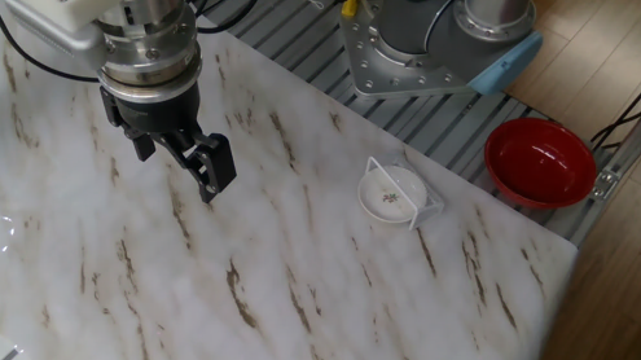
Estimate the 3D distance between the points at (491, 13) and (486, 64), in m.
0.08
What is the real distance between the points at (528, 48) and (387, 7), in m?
0.23
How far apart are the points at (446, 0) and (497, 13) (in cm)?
12.0
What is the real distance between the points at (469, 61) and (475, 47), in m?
0.03
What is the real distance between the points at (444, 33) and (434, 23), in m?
0.02
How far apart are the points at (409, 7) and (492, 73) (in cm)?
16.8
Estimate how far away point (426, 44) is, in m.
0.93
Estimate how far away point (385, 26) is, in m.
0.98
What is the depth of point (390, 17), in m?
0.96
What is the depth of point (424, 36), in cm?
92.5
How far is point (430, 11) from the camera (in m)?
0.90
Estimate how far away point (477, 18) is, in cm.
82.2
